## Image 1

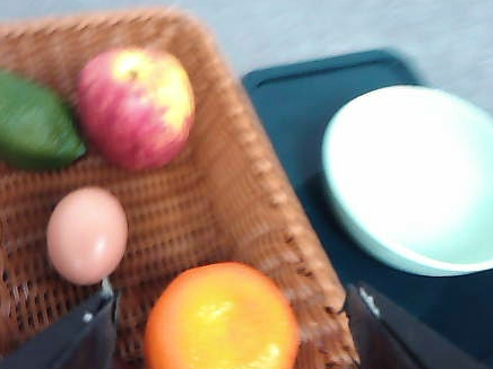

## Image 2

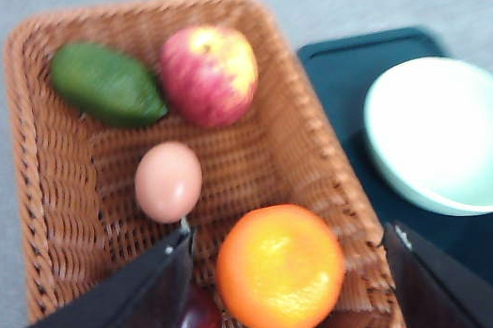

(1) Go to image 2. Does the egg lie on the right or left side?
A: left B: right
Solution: A
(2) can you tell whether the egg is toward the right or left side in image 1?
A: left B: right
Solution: A
